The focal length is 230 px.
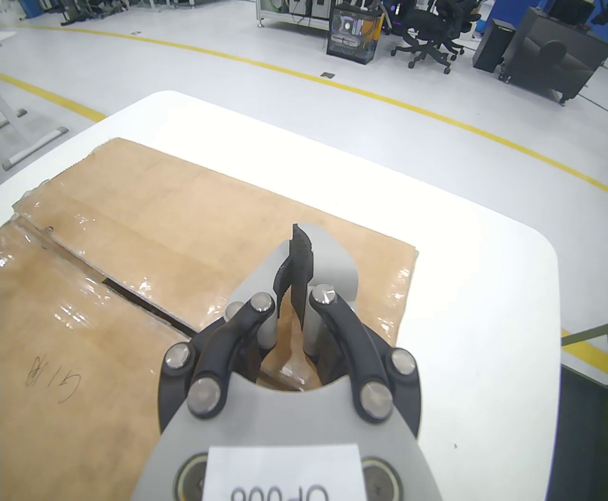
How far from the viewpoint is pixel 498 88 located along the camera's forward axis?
2.19 meters

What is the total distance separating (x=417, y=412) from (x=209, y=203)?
182mm

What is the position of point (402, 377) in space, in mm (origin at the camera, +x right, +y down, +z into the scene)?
(32, 40, 66)

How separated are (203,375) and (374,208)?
392mm

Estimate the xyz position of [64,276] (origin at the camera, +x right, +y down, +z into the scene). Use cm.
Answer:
(-15.6, 2.2, 15.0)

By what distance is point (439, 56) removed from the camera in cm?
229.9

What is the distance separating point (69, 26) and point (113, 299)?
5.70 metres

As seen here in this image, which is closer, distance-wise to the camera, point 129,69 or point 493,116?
point 493,116

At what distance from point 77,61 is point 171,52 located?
3.424ft

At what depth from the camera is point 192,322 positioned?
0.408 feet

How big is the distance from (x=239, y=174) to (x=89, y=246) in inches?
12.78

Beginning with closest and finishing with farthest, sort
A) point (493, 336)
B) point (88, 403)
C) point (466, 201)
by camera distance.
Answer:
point (88, 403) → point (493, 336) → point (466, 201)

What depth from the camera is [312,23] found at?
255.1cm

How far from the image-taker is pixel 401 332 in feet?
0.95

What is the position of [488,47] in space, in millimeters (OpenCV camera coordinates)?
(2205, -2222, 2260)

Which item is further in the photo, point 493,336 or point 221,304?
point 493,336

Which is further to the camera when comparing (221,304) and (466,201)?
(466,201)

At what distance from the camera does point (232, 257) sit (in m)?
0.16

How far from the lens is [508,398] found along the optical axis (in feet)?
0.81

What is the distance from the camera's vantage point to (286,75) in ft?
6.74

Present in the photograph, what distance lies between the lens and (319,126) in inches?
63.92

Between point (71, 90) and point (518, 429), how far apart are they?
10.565ft

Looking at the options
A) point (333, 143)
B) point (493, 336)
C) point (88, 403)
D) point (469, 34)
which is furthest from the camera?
point (469, 34)
